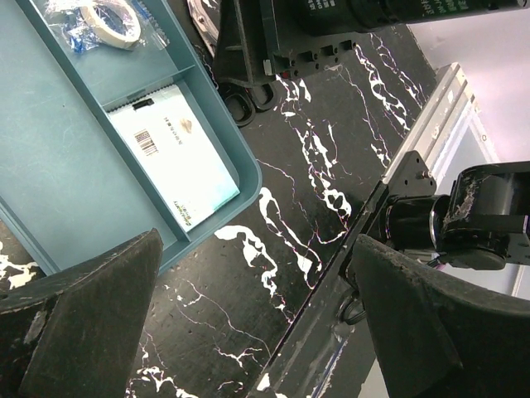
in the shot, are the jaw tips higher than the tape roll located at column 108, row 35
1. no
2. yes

1

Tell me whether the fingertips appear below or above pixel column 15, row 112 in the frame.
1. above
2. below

2

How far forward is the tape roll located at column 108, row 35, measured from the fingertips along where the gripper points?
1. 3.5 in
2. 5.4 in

2

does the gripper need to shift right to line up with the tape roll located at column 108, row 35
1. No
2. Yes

1

